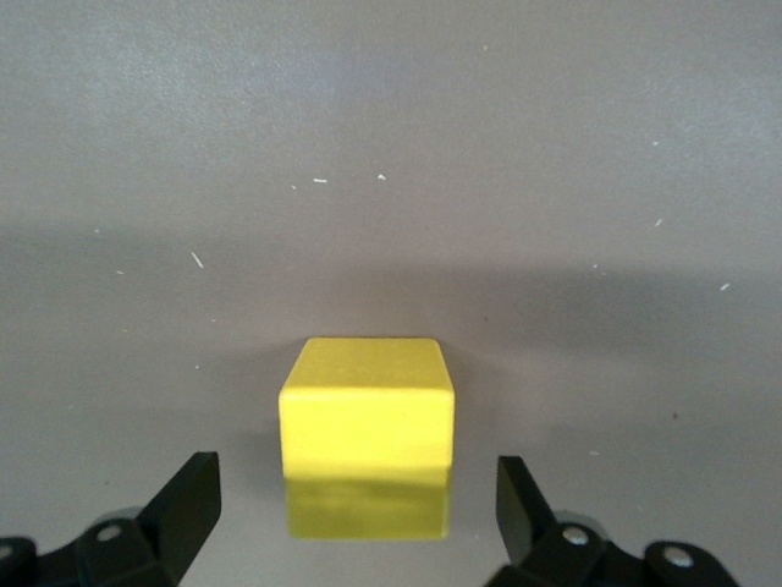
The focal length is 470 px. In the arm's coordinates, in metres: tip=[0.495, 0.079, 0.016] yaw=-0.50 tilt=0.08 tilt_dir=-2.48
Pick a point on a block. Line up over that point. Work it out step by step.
Block: at (367, 434)
Going straight down, the gripper lands at: (362, 467)
Offset right in the picture ≈ 0.004 m
Offset up in the picture ≈ 0.026 m
Picture right, in the arm's axes = (cos(yaw), sin(yaw)) = (cos(-0.50), sin(-0.50)) = (0.878, -0.479)
Picture up, in the arm's axes = (-sin(yaw), cos(yaw)) = (0.479, 0.878)
Move = offset right × picture right + offset up × picture up = 0.004 × (0.878, -0.479) + 0.026 × (0.479, 0.878) = (0.016, 0.021) m
New position = tip + move = (0.495, 0.079) + (0.016, 0.021) = (0.511, 0.100) m
Length of the move = √(0.016² + 0.021²) = 0.026 m
Lined up before the move (within 0.02 m)? 0.026 ≥ 0.02, so no
